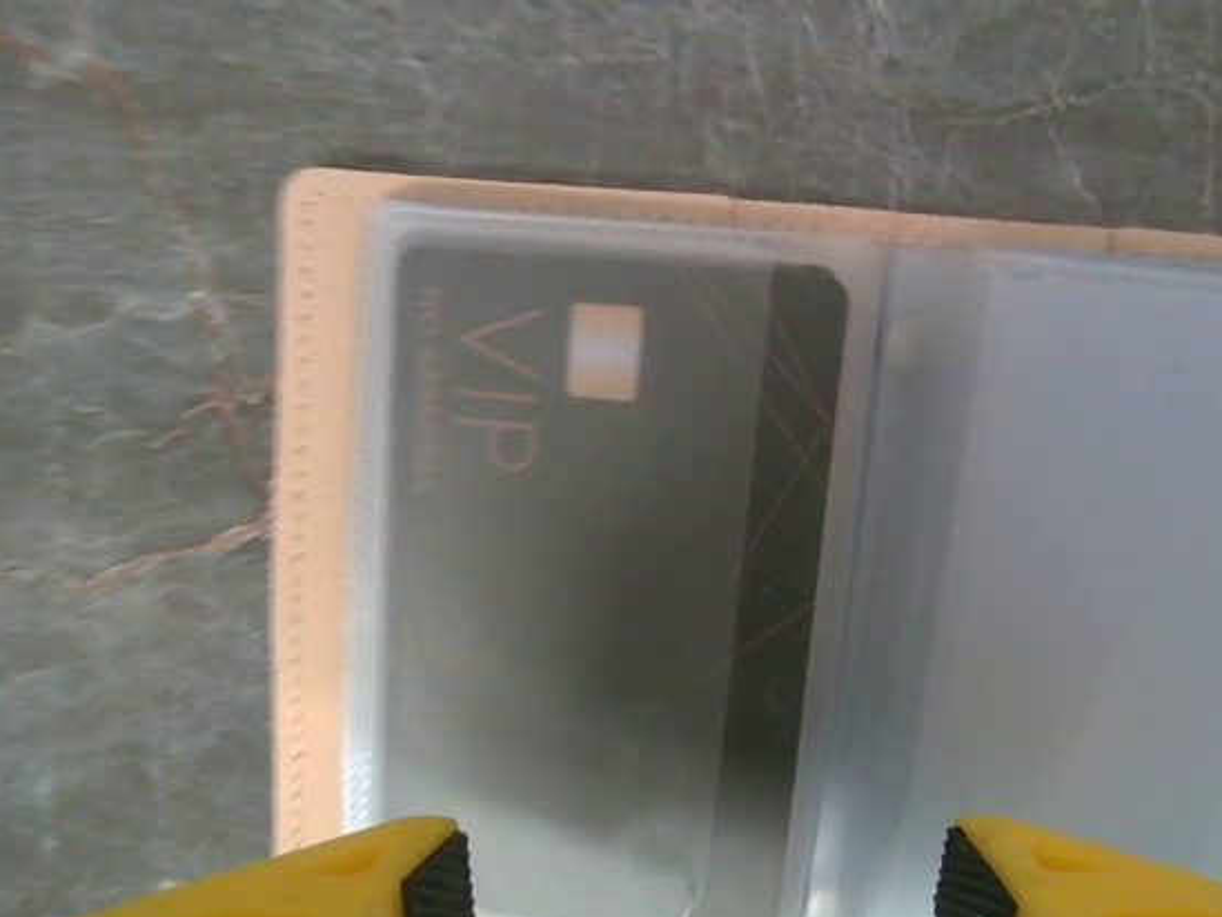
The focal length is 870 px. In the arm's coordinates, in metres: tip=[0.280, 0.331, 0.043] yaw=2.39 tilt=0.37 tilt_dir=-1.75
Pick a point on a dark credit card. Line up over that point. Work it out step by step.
Dark credit card: at (626, 646)
Where the gripper would land: (732, 786)
Offset right in the image ≈ -0.014 m
Offset up in the image ≈ 0.017 m
Image right, in the arm's axes = (cos(yaw), sin(yaw)) = (cos(2.39), sin(2.39)) = (-0.731, 0.683)
Image up, in the arm's axes = (-sin(yaw), cos(yaw)) = (-0.683, -0.731)
Move = offset right · image right + offset up · image up = -0.014 · (-0.731, 0.683) + 0.017 · (-0.683, -0.731) = (-0.001, -0.022) m
Target = tip + move = (0.280, 0.331) + (-0.001, -0.022) = (0.279, 0.309) m
Distance to move = √((-0.001)² + (-0.022)²) = 0.022 m
Lined up already (within 0.02 m)? 0.022 ≥ 0.02, so no
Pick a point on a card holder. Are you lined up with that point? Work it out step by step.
Card holder: at (310, 557)
Where the gripper would land: (732, 786)
Offset right in the image ≈ -0.061 m
Offset up in the image ≈ 0.026 m
Image right, in the arm's axes = (cos(yaw), sin(yaw)) = (cos(2.39), sin(2.39)) = (-0.731, 0.683)
Image up, in the arm's axes = (-sin(yaw), cos(yaw)) = (-0.683, -0.731)
Move = offset right · image right + offset up · image up = -0.061 · (-0.731, 0.683) + 0.026 · (-0.683, -0.731) = (0.027, -0.061) m
Target = tip + move = (0.280, 0.331) + (0.027, -0.061) = (0.307, 0.270) m
Distance to move = √(0.027² + (-0.061)²) = 0.067 m
Lined up (within 0.02 m)? 0.067 ≥ 0.02, so no
